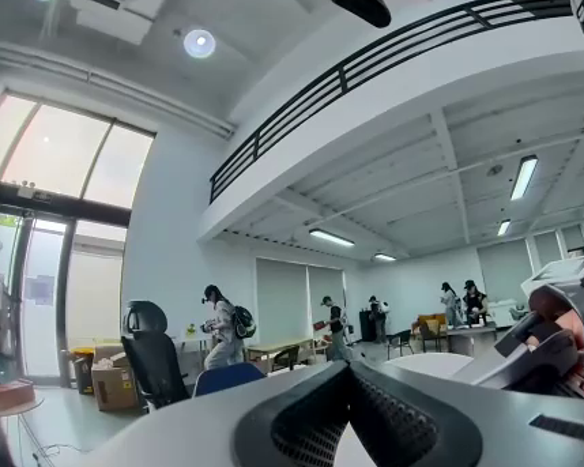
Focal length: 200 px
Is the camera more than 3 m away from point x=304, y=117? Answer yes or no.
No
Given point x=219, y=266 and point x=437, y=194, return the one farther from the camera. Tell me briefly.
point x=219, y=266
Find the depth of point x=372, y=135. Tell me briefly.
Its depth is about 1.48 m.
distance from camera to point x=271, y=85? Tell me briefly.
3.18 m or so.
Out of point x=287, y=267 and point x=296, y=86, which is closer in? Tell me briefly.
Point x=296, y=86 is in front.
